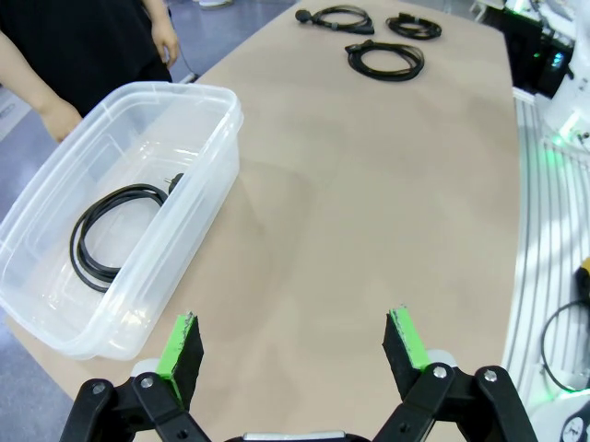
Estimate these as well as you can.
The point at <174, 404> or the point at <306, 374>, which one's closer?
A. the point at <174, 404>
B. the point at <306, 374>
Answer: A
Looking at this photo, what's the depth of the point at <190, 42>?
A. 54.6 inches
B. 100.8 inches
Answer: B
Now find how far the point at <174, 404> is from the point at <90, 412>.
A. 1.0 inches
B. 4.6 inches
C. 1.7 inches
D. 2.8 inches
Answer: A
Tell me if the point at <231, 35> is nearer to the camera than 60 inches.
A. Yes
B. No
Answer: B
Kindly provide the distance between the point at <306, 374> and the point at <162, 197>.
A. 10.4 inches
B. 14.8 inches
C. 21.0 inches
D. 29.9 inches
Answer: A
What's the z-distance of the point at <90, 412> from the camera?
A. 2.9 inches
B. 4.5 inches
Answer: A
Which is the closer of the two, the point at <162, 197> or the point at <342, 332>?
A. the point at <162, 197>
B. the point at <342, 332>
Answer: B
